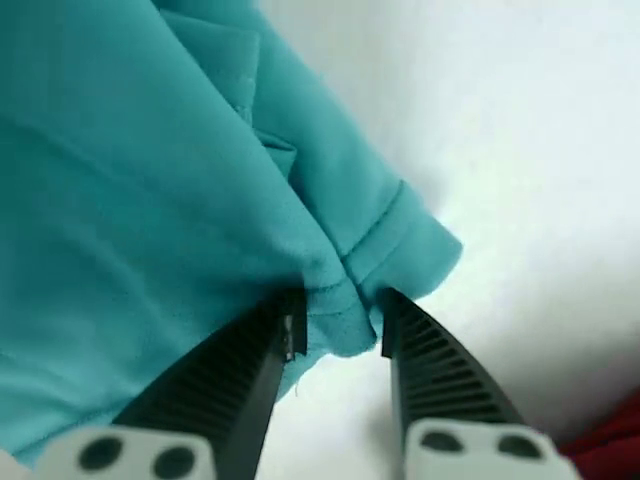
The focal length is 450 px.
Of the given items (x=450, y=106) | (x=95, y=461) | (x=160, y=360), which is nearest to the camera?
(x=95, y=461)

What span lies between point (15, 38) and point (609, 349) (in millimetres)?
199

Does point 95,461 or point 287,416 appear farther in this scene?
point 287,416

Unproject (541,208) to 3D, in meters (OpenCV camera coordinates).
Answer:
(0.063, -0.010, 0.135)

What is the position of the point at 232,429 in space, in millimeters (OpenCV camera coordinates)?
(-18, 34, 82)

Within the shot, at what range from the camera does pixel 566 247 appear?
0.140m

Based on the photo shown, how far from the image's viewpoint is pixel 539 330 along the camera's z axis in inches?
5.99

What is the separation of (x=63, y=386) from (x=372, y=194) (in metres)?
0.120

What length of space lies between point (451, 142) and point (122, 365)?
4.98 inches

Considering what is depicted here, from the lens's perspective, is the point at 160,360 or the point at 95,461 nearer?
the point at 95,461

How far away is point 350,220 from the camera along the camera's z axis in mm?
129

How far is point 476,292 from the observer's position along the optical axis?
5.78 inches

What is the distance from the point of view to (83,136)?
0.121m

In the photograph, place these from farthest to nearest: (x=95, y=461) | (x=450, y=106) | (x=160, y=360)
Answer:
(x=160, y=360) → (x=450, y=106) → (x=95, y=461)

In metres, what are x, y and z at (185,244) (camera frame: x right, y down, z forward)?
(-0.043, 0.001, 0.135)

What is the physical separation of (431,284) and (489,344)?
3.7cm

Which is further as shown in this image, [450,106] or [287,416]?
[287,416]

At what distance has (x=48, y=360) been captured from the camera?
5.75 inches

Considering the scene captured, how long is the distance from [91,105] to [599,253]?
0.153m

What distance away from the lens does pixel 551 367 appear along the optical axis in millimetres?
158

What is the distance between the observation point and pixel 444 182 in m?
0.133

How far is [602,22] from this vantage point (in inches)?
4.55

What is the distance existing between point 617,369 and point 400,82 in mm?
125
